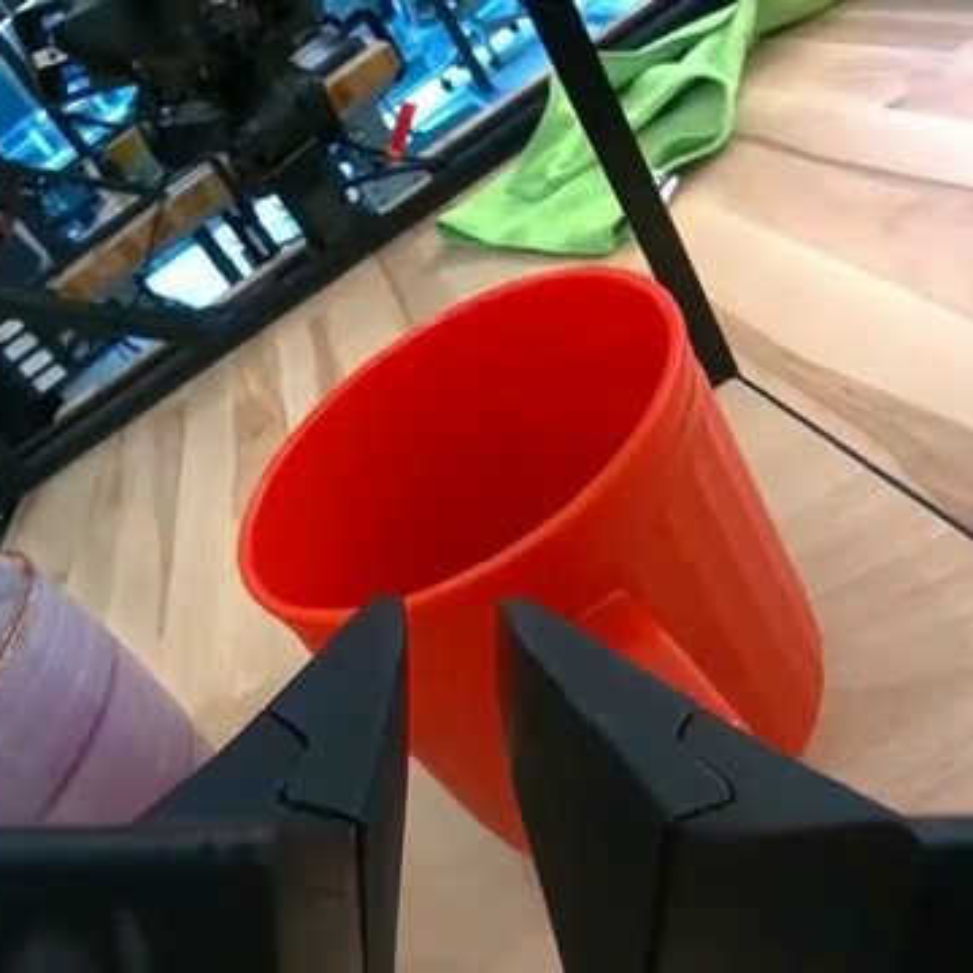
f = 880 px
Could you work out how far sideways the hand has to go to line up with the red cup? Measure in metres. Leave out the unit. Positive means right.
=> 0.018
